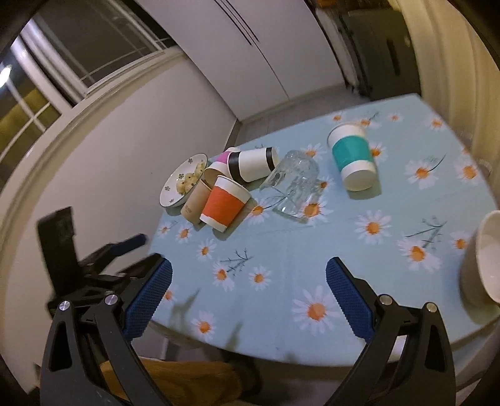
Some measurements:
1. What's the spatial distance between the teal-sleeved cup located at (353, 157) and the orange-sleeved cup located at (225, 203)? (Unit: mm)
227 mm
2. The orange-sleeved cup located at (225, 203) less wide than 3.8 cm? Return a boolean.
false
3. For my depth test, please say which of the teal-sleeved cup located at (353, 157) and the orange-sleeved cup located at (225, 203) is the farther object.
the orange-sleeved cup
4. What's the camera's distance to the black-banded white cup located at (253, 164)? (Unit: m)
0.37 m
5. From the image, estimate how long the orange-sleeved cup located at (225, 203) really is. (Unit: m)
0.09 m
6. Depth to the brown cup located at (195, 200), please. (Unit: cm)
40 cm
